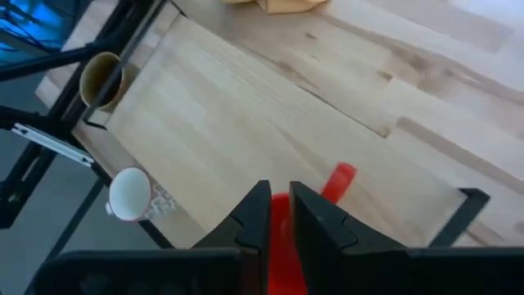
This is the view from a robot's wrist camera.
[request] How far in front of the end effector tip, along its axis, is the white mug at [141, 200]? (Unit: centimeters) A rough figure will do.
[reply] 25
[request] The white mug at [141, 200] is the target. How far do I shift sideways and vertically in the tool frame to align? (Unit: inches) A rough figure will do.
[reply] left 7 and down 6
